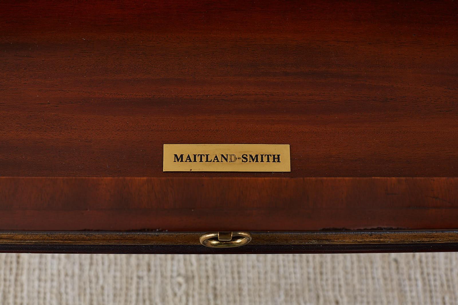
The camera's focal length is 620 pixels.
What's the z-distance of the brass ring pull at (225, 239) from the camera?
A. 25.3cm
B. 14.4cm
A
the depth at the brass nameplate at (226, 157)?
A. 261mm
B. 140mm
A
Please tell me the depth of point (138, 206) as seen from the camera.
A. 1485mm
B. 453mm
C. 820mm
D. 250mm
D
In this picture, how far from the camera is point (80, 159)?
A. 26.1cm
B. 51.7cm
A
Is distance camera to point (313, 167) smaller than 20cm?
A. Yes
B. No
B
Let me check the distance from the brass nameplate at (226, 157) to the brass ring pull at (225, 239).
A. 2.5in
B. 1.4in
B
